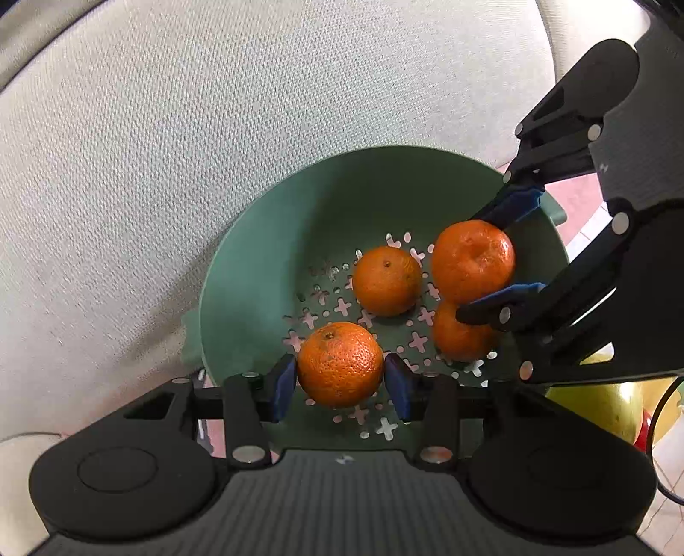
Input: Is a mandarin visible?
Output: yes
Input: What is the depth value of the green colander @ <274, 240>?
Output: approximately 22 cm
